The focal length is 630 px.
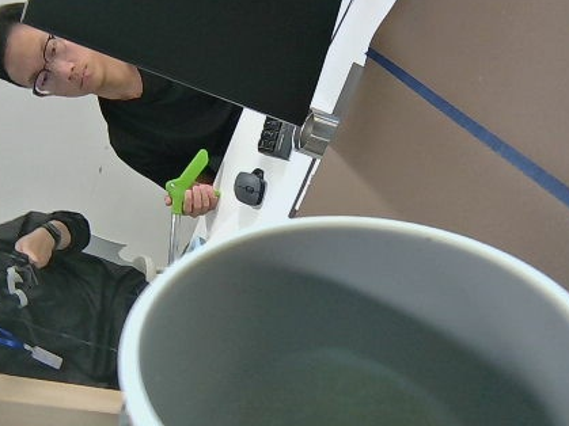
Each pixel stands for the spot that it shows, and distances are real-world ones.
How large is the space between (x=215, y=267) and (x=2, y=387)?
1.652 metres

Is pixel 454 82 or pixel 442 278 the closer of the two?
pixel 442 278

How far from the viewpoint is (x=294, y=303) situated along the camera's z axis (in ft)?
0.483

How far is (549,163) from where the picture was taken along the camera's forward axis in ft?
1.373

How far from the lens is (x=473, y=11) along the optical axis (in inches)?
21.31

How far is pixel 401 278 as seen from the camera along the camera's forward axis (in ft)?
0.469

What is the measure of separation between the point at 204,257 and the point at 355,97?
1.952ft

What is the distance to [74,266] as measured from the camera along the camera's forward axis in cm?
195.1

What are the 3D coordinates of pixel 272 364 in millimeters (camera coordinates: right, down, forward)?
(-3, 36, 151)

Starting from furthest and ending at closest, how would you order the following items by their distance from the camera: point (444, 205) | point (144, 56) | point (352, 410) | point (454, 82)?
point (144, 56) > point (454, 82) > point (444, 205) > point (352, 410)

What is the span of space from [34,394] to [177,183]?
27.10 inches

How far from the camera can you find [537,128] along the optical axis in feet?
1.431

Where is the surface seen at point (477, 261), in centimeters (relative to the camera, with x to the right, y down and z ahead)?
(4.1, 1.0, 13.4)

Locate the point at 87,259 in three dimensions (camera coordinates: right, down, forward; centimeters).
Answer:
(-62.0, 14.8, 197.8)

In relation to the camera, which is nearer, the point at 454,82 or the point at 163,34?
the point at 454,82

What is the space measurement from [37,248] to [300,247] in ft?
5.831

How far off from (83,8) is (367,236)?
22.13 inches

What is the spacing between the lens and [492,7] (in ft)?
1.701

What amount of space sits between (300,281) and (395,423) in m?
0.045

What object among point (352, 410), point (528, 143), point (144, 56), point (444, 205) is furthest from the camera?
point (144, 56)

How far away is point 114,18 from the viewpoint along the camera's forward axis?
63.2 centimetres

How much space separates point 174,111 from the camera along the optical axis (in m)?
1.533

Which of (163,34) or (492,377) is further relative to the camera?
(163,34)
